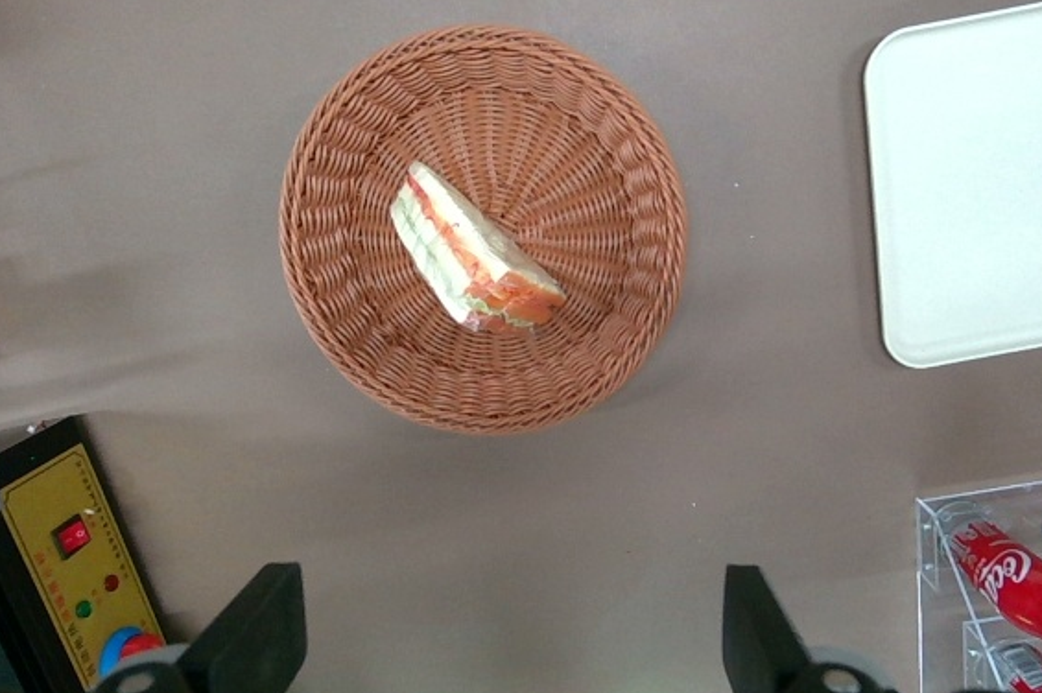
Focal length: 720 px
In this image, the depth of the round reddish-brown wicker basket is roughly 531 millimetres.
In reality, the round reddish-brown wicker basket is 288 millimetres wide.
